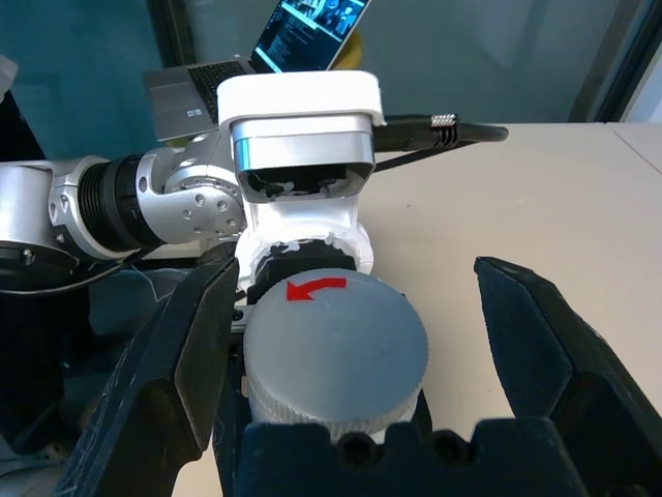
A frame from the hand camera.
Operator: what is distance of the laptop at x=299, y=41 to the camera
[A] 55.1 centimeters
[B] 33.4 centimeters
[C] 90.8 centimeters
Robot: A
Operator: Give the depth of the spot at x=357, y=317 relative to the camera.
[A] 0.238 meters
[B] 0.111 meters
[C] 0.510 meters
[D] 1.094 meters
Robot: B
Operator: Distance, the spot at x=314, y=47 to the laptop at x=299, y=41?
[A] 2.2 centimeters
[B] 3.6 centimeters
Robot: B
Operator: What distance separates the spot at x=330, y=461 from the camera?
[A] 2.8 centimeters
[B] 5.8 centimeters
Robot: B
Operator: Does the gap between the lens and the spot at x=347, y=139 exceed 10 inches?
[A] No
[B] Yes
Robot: A
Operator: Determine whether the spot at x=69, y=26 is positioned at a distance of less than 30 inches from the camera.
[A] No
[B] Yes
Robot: A
